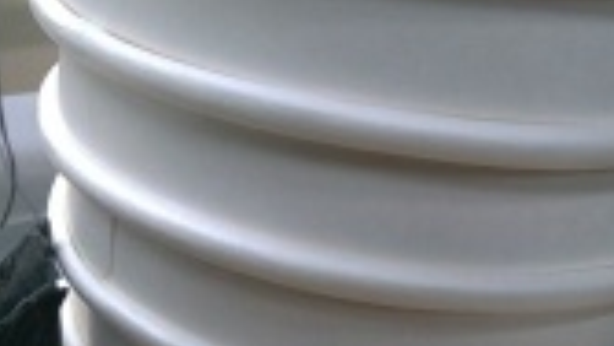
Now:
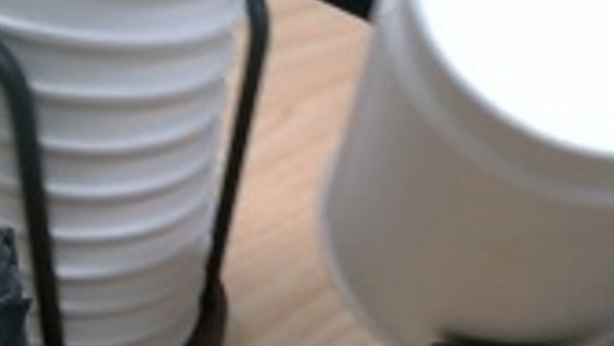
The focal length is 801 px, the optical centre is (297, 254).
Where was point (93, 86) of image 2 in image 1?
out of view
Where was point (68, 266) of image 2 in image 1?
out of view
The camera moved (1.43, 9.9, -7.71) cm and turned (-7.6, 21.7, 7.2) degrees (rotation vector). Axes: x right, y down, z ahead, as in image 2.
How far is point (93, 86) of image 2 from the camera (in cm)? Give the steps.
Same point in image 1: out of view, so can't triangulate
Estimated depth ≈ 19.2 cm
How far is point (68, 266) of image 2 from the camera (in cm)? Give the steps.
Same point in image 1: out of view, so can't triangulate
Estimated depth ≈ 22.2 cm
